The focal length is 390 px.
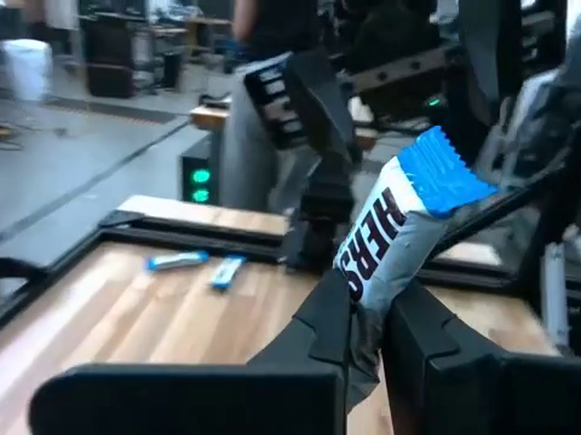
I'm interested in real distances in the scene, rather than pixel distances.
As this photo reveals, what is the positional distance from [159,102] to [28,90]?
1.36 metres

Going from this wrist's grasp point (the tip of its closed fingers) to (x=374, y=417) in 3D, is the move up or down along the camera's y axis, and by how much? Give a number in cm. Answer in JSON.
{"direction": "down", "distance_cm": 19.9}

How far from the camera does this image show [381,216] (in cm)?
8.2

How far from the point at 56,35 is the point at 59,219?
3.44 meters

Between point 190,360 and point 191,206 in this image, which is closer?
point 190,360

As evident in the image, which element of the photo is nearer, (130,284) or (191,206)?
(130,284)

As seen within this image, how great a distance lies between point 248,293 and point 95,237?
283mm

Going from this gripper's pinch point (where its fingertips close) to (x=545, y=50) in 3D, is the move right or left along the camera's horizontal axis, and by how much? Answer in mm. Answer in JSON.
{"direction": "right", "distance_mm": 122}

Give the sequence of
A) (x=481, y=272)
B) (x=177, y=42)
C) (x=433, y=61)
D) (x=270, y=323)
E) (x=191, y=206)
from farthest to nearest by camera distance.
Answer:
(x=177, y=42) > (x=191, y=206) > (x=481, y=272) > (x=270, y=323) > (x=433, y=61)

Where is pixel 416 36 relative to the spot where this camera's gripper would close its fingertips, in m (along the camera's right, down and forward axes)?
(0.052, -0.123, 0.110)

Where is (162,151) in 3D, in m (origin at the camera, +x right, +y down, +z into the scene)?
(-1.169, -0.608, 3.739)

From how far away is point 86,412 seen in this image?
0.04 meters

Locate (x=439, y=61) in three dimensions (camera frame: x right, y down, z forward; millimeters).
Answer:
(86, -90, 219)

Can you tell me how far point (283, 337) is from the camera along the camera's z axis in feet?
0.22

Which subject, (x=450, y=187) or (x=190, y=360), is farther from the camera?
(x=190, y=360)

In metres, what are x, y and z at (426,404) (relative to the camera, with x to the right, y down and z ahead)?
(0.023, 0.032, 0.064)

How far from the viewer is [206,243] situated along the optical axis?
688mm

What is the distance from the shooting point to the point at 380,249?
3.27 inches

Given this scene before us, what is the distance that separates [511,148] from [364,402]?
97.21 inches

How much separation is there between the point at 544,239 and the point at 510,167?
2.10 meters

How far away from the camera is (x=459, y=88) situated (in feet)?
0.75

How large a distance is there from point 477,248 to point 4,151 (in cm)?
379.4

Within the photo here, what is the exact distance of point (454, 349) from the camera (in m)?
0.06

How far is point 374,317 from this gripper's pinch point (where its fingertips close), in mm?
22

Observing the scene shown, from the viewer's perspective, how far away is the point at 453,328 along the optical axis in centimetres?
6.8

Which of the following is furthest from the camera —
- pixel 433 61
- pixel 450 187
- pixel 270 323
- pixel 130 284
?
pixel 130 284

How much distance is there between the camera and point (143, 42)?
5204 mm
